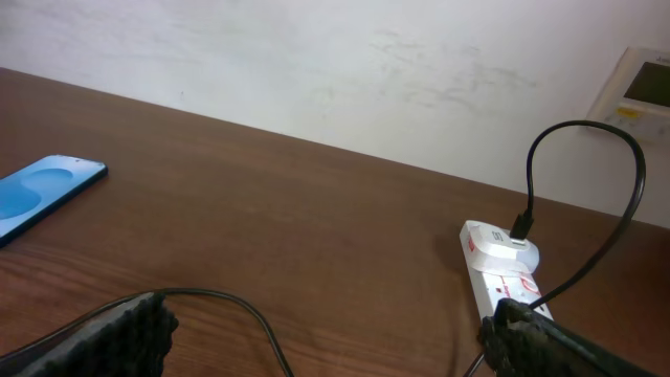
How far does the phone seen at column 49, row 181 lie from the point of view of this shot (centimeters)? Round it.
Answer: 37
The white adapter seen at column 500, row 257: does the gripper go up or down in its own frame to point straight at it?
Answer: down
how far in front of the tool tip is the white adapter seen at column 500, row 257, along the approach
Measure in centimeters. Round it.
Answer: 22
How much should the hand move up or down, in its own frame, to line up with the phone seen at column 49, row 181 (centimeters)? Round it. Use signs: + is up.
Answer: -8
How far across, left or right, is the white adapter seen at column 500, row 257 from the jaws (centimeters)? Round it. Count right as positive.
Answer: 17
